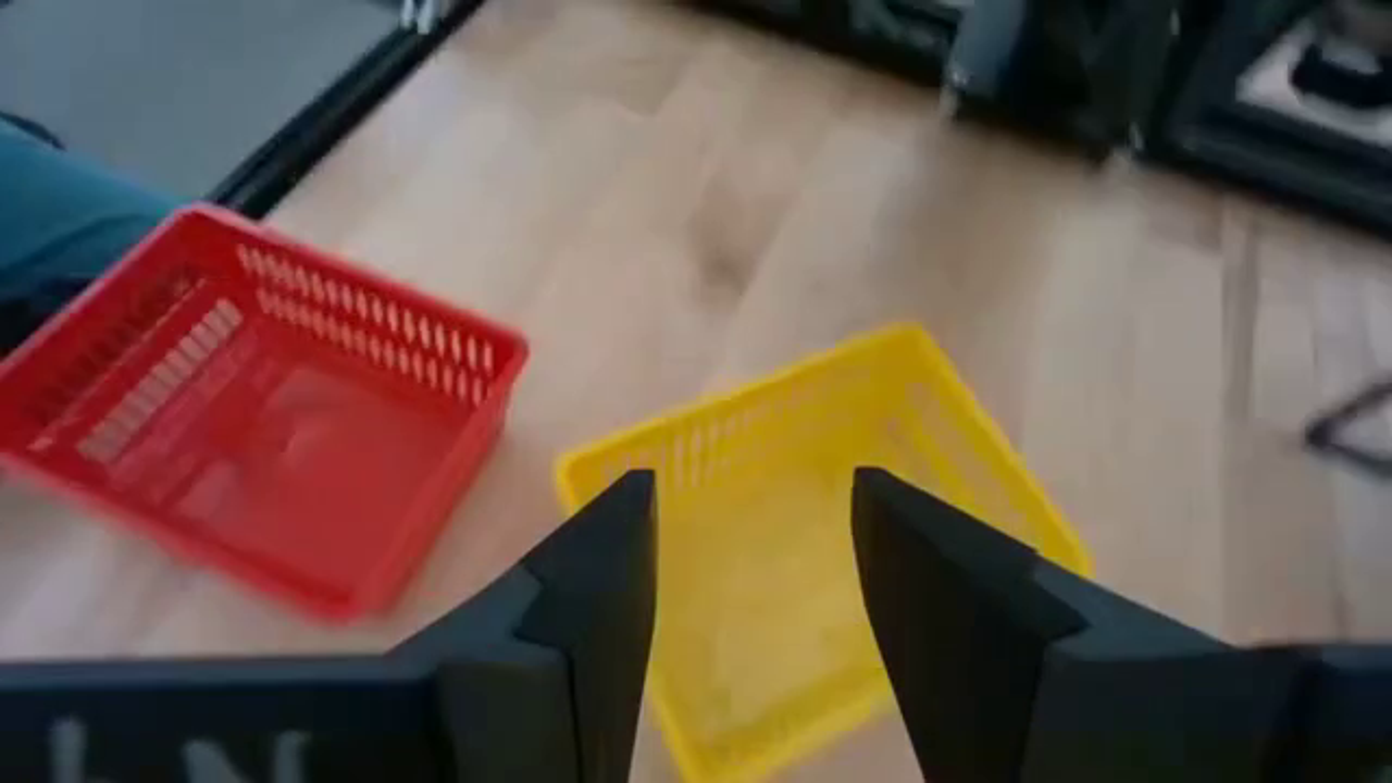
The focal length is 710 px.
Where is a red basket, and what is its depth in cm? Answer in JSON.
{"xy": [253, 399], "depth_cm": 29.3}
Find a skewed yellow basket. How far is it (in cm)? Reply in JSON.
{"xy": [766, 677], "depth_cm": 25.6}
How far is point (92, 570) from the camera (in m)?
0.253
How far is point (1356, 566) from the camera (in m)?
0.301
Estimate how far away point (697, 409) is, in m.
0.250
